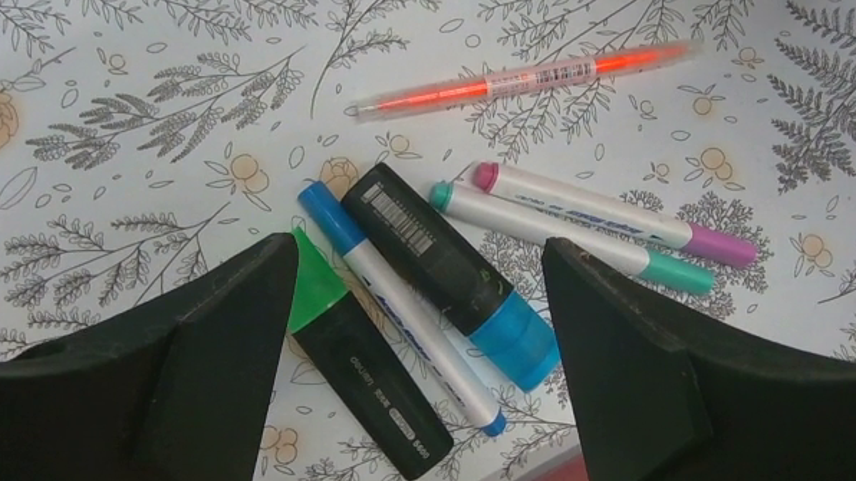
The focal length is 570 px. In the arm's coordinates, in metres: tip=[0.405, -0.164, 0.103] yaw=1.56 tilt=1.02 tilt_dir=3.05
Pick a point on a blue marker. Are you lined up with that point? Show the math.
Blue marker: at (392, 293)
Going straight down, the gripper lands at: (399, 251)
Gap right in the picture ≈ -0.002 m
Gap up in the picture ≈ -0.016 m
Picture right, in the arm's axes = (cos(yaw), sin(yaw)) = (cos(1.56), sin(1.56)) = (0.011, 1.000)
Picture up, in the arm's axes = (-sin(yaw), cos(yaw)) = (-1.000, 0.011)
Move = gap right × picture right + gap up × picture up = -0.002 × (0.011, 1.000) + (-0.016) × (-1.000, 0.011) = (0.016, -0.002) m
Target = tip + move = (0.405, -0.164) + (0.016, -0.002) = (0.421, -0.166) m
Distance to move = √(0.016² + (-0.002)²) = 0.016 m
Lined up (within 0.02 m)? 0.016 < 0.02, so yes
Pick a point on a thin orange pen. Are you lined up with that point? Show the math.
Thin orange pen: at (576, 71)
Going straight down, the gripper lands at: (399, 251)
Gap right in the picture ≈ 0.073 m
Gap up in the picture ≈ 0.075 m
Picture right, in the arm's axes = (cos(yaw), sin(yaw)) = (cos(1.56), sin(1.56)) = (0.011, 1.000)
Picture up, in the arm's axes = (-sin(yaw), cos(yaw)) = (-1.000, 0.011)
Move = gap right × picture right + gap up × picture up = 0.073 × (0.011, 1.000) + 0.075 × (-1.000, 0.011) = (-0.074, 0.074) m
Target = tip + move = (0.405, -0.164) + (-0.074, 0.074) = (0.331, -0.090) m
Distance to move = √((-0.074)² + 0.074²) = 0.105 m
Lined up (within 0.02 m)? 0.105 ≥ 0.02, so no
